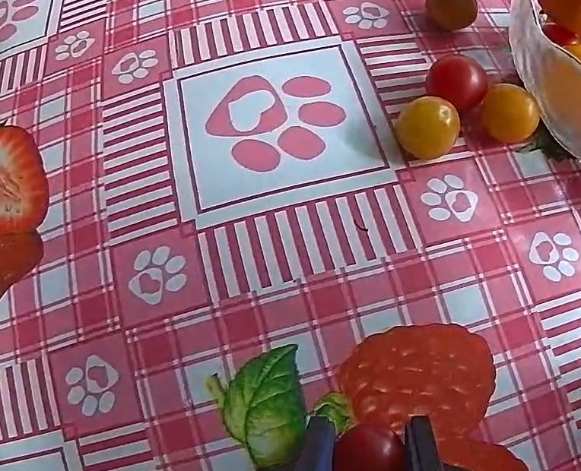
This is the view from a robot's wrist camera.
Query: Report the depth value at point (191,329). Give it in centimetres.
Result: 13.9 cm, roughly.
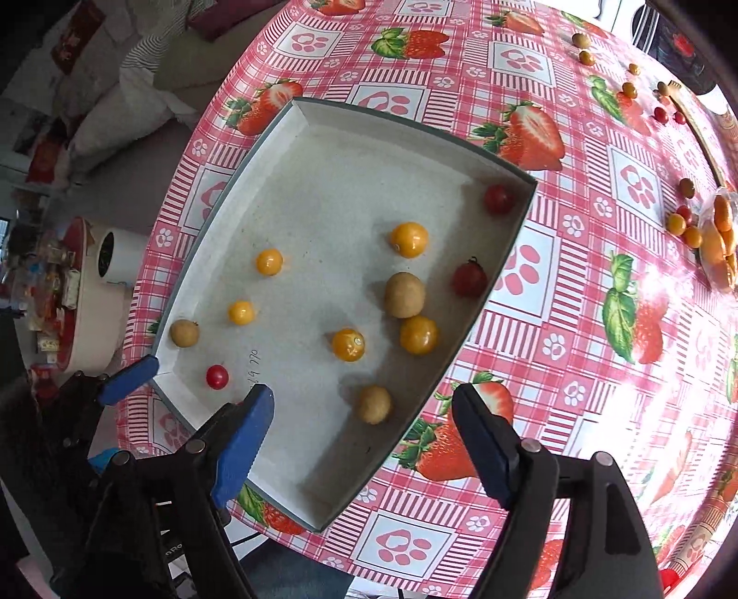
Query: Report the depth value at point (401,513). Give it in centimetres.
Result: 18.6 cm, roughly.
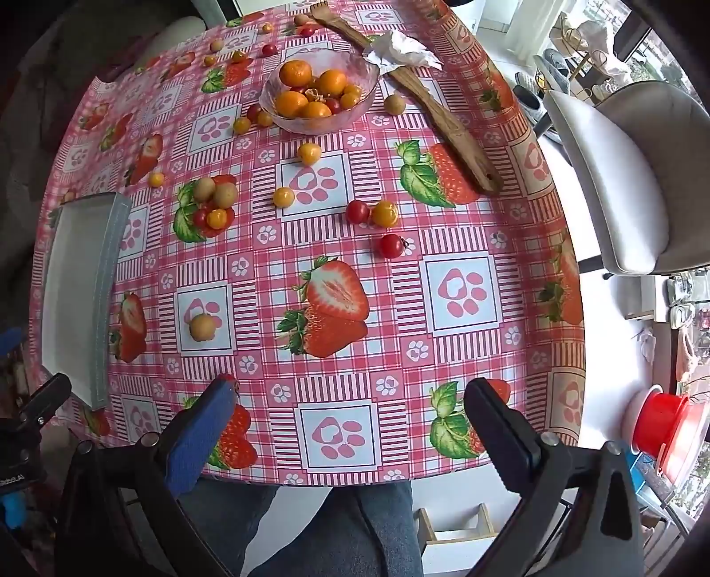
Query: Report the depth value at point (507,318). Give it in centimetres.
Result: 23.1 cm, roughly.
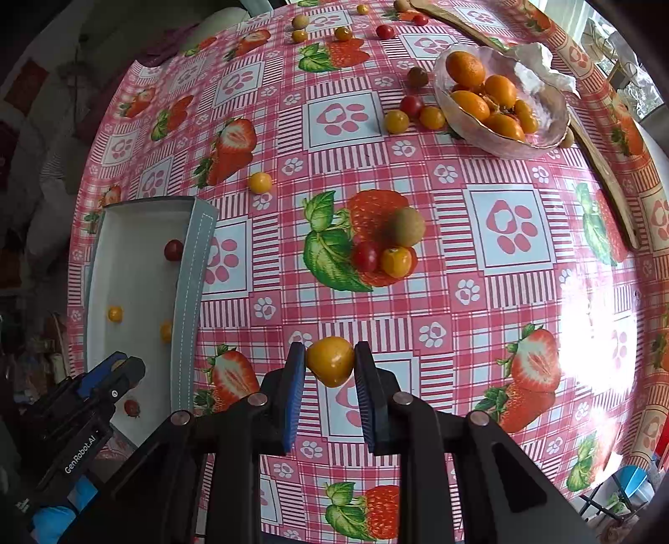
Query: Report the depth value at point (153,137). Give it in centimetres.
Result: 28.5 cm, roughly.
